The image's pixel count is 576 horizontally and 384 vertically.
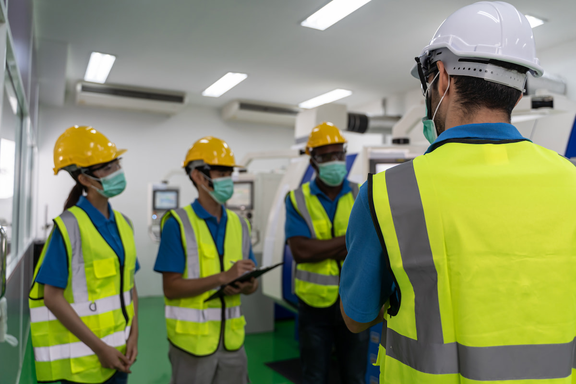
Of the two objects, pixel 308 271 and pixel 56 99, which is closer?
pixel 308 271

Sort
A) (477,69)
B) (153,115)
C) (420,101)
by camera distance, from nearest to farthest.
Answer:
(477,69) → (420,101) → (153,115)

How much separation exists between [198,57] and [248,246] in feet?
12.2

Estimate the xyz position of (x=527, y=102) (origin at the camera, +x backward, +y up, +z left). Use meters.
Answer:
(-2.85, 0.60, -1.61)

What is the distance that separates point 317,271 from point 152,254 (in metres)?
5.49

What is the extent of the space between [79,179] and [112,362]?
83 centimetres

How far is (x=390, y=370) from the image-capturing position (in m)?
0.87

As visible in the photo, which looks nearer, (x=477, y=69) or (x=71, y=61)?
(x=477, y=69)

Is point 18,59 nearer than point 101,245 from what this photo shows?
No

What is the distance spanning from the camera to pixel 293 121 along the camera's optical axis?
323 inches

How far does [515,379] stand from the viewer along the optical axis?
783mm

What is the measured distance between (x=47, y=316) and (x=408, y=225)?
1.57 meters

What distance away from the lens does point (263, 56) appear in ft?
17.2

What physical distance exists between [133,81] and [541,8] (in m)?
5.25

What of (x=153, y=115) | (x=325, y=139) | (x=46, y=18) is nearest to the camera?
(x=325, y=139)

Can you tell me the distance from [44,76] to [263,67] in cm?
281

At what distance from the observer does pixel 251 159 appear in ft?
17.4

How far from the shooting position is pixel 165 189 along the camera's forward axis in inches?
258

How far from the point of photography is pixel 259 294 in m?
4.80

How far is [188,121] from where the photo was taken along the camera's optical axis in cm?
769

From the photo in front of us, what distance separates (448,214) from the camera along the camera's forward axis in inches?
31.4

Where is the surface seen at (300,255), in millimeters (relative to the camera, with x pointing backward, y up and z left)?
(-2338, -347, -67)

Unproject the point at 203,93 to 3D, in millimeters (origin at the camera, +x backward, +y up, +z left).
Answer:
(-6984, 1613, 1392)
